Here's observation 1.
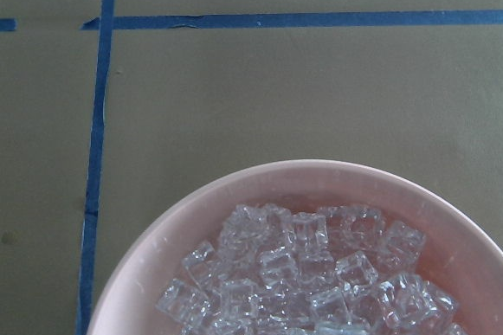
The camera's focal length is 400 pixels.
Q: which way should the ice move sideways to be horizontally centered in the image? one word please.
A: left
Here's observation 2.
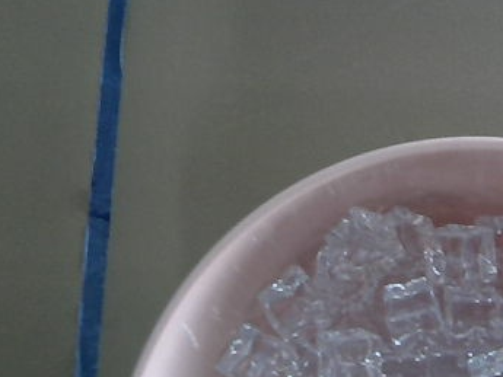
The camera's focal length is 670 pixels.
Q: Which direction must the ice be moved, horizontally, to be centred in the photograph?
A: left
